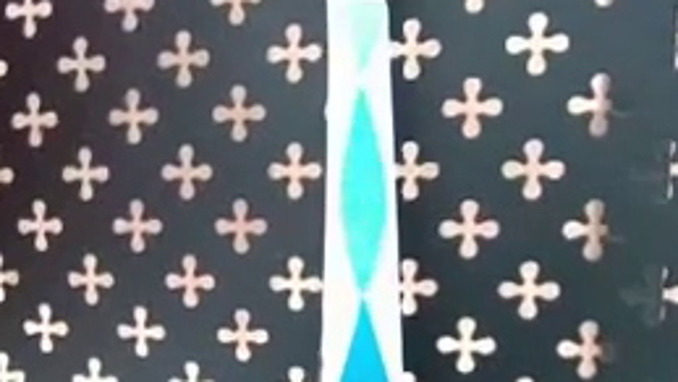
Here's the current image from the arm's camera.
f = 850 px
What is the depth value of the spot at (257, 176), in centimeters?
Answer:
11.9
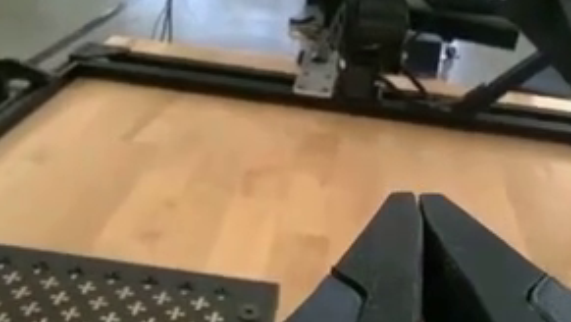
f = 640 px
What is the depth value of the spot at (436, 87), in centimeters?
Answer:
91.9
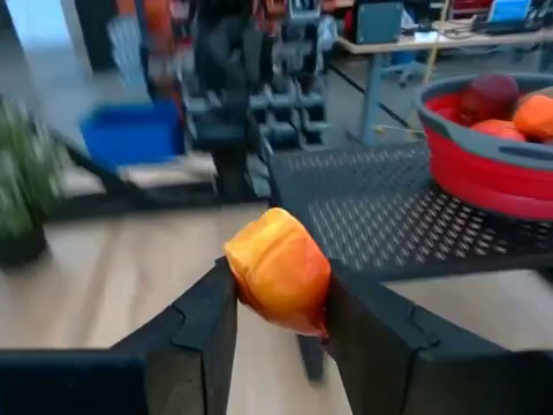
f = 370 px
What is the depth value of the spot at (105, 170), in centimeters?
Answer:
52.5
